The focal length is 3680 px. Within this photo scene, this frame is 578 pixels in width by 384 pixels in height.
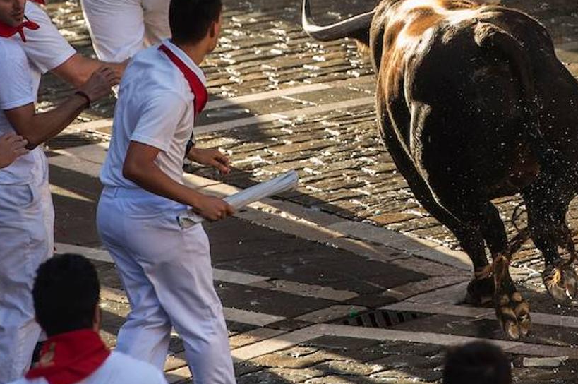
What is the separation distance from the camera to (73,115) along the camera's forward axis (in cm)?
1391

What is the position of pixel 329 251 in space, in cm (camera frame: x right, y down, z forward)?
(22, 32, 1963)

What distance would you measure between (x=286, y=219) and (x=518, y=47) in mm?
4693

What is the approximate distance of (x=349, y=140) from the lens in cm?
2334

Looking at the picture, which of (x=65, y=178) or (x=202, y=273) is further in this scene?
(x=65, y=178)

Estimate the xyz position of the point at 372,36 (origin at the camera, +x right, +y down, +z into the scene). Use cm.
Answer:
(45, -83, 1968)

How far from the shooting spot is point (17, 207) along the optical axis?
14613 millimetres

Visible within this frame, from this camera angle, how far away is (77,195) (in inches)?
868

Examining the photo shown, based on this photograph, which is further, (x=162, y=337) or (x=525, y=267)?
(x=525, y=267)

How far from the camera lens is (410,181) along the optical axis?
744 inches

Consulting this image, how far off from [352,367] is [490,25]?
1.69m

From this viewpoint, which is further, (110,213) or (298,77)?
(298,77)

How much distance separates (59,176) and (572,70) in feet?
13.7

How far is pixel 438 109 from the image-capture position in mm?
16949

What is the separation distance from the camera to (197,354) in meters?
14.0

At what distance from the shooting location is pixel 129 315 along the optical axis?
14193 mm

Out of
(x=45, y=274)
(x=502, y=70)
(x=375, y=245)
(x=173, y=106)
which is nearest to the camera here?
(x=45, y=274)

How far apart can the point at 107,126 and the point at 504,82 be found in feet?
28.8

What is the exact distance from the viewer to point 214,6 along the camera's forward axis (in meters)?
13.7

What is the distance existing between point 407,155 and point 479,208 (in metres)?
1.84

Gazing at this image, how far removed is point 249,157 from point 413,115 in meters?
5.68

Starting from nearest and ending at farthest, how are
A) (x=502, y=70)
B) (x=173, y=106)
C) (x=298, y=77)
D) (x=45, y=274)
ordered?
(x=45, y=274), (x=173, y=106), (x=502, y=70), (x=298, y=77)

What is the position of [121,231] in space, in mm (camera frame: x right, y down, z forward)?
(-634, 151, 13878)
